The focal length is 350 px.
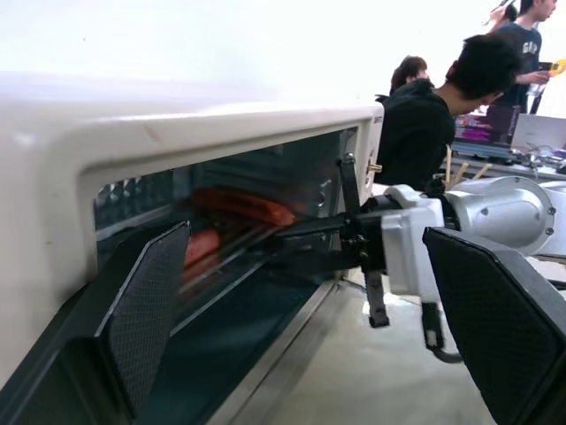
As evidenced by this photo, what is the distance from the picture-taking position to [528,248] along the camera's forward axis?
0.251 meters

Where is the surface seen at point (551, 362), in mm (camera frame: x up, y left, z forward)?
(-25, -45, 58)

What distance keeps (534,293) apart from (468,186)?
9.34 inches

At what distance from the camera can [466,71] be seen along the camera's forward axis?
1033mm

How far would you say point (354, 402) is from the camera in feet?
0.813

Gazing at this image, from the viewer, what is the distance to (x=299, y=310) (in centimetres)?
33.0

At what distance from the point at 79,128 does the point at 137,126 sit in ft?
0.048

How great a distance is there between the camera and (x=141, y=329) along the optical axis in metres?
0.070

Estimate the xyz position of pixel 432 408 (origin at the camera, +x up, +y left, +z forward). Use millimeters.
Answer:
(-142, -108, 250)

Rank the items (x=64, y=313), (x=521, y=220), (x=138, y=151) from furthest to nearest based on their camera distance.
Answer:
1. (x=521, y=220)
2. (x=138, y=151)
3. (x=64, y=313)

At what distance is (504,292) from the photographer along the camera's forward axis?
69 millimetres

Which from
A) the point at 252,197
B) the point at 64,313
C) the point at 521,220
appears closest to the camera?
the point at 64,313

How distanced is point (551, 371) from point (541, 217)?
9.34 inches

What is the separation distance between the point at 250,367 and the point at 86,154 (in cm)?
22.4

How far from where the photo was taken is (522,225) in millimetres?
246

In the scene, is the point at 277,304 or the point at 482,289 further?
the point at 277,304

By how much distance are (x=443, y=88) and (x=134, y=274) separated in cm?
122.2

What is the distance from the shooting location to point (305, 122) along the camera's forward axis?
0.184 meters

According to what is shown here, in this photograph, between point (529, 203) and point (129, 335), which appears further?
point (529, 203)

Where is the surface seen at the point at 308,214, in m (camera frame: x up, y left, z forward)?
(-0.001, -0.027, 0.375)

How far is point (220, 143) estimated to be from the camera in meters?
0.125

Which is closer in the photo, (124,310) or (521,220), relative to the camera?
(124,310)

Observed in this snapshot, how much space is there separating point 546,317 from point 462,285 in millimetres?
23
